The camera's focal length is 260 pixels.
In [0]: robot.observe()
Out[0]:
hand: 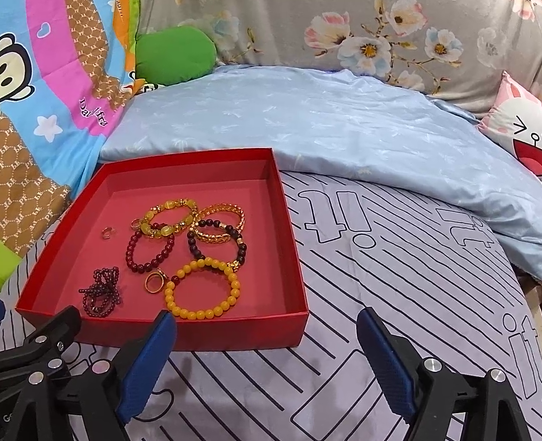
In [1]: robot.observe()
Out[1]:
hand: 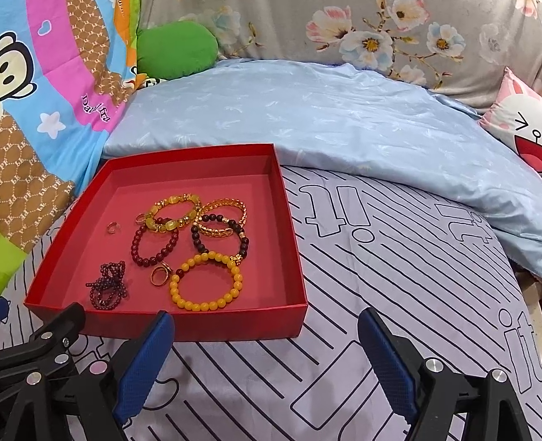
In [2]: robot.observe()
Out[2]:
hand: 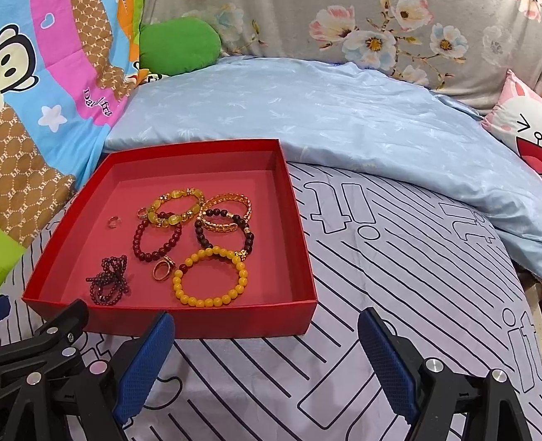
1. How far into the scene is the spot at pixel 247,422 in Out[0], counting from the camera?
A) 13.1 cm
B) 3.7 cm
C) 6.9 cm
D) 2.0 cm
A
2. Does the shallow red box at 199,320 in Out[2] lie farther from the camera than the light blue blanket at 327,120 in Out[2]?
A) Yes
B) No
B
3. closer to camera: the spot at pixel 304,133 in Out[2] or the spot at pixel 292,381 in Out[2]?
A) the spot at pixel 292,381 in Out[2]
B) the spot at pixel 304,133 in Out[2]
A
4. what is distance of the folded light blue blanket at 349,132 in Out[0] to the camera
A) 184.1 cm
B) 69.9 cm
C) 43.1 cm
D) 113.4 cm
C
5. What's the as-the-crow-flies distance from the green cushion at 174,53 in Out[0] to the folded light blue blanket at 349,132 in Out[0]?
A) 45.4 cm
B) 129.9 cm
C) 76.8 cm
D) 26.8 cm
C
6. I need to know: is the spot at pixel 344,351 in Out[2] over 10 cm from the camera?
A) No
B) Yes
B
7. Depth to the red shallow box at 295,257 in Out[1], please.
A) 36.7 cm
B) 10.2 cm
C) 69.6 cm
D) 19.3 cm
D
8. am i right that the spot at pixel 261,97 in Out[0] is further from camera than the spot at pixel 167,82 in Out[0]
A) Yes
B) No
B
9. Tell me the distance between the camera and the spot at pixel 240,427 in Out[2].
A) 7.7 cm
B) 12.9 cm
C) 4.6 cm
B
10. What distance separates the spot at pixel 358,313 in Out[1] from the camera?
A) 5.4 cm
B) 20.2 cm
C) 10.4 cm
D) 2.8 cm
B
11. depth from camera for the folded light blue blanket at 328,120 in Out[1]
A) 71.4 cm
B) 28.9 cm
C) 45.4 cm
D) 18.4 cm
C
